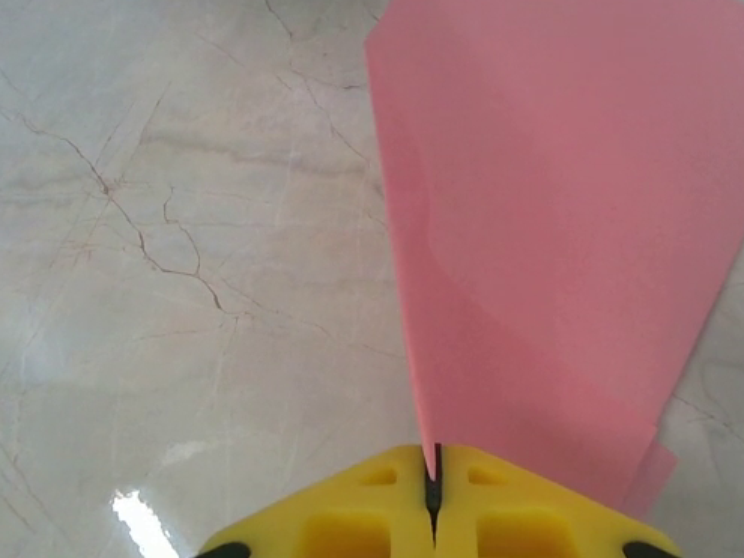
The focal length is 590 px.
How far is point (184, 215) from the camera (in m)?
0.151
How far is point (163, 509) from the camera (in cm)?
12.0
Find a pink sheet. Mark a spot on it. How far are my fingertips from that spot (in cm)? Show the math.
Where the fingertips would meet: at (435, 479), depth ≈ 9.3 cm
Pink sheet: at (588, 112), depth ≈ 14.3 cm
Ahead = object depth − fingertip depth = 14.3 − 9.3 = 5.0 cm
Right of the fingertips ≈ 3.8 cm
Down from the fingertips ≈ -7.0 cm
Straight-line distance = √(ahead² + right² + down²) = √(5.0² + 3.8² + (-7.0)²) = 9.4 cm
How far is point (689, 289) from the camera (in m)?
0.124
